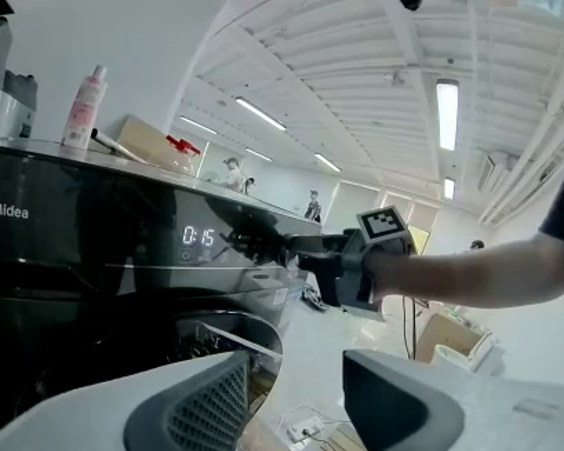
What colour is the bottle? The bottle is pink and white.
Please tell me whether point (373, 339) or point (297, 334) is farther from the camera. Point (373, 339).
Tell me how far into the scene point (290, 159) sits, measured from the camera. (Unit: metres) 6.507 m.
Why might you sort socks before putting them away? To match them into pairs.
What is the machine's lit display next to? The lit display is next to a black-gloved hand.
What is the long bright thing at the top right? It is a ceiling light.
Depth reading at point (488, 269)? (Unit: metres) 0.192 m.
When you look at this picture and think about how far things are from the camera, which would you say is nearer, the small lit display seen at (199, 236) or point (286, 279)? The small lit display seen at (199, 236).
